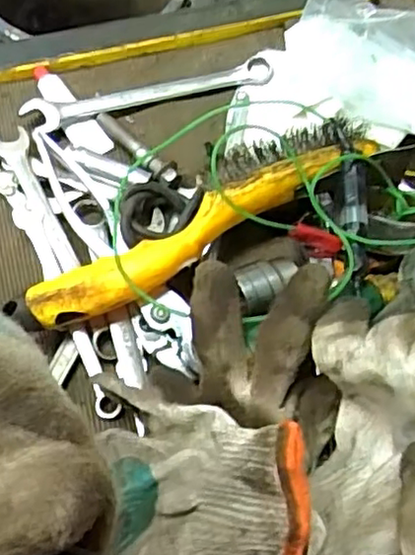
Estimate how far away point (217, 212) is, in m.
0.392
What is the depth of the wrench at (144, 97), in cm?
50.1
